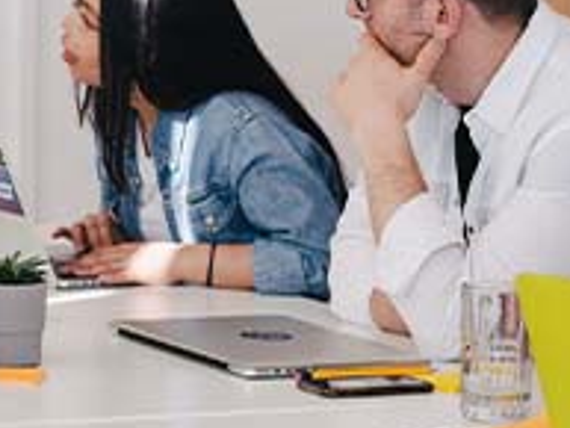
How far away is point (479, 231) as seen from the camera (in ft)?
10.1

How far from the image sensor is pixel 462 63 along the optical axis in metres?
3.21

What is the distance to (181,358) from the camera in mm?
2897

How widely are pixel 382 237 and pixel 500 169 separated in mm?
169

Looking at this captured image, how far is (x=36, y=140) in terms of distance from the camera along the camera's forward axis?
5488 mm

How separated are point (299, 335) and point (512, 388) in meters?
0.54

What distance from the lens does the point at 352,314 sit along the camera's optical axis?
10.5ft

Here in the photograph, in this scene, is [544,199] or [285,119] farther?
[285,119]

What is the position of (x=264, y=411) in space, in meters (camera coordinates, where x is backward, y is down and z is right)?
(-2.56, 0.18, -0.02)

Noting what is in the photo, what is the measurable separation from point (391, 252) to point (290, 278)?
0.54 metres

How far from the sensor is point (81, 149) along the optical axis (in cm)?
555

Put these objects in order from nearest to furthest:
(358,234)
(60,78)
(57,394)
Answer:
(57,394) → (358,234) → (60,78)

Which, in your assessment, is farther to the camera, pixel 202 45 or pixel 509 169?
pixel 202 45

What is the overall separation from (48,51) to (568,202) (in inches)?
103

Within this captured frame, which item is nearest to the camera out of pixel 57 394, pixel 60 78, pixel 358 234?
pixel 57 394

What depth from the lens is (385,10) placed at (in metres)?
3.24

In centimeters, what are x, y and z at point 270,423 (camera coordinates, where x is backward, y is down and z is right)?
(-249, 18, -1)

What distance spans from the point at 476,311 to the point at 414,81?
0.67 meters

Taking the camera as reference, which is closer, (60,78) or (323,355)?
(323,355)

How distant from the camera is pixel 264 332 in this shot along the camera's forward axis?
3026 mm

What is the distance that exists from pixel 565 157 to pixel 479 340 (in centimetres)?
50

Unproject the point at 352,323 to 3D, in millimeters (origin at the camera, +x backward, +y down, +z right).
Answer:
(-3206, 122, 75)

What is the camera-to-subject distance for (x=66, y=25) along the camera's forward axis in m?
3.99
